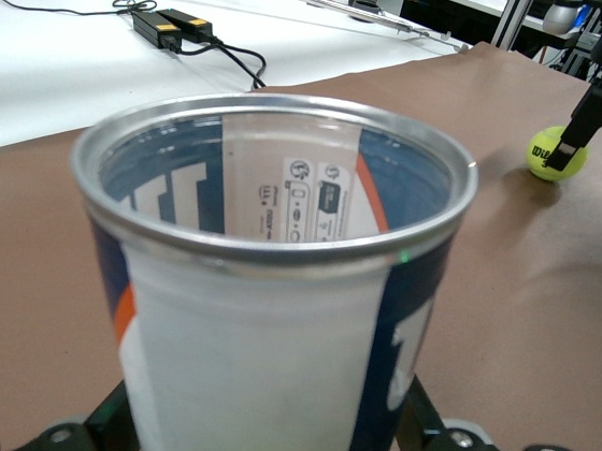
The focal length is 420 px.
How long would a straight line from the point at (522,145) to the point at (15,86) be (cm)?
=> Approx. 69.5 centimetres
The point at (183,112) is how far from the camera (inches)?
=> Approx. 4.9 inches
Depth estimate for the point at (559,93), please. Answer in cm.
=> Approx. 82.5 centimetres
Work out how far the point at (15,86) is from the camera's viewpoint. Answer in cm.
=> Approx. 53.4 centimetres
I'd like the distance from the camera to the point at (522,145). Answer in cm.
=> Approx. 60.8 centimetres
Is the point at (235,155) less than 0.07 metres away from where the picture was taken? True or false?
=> False
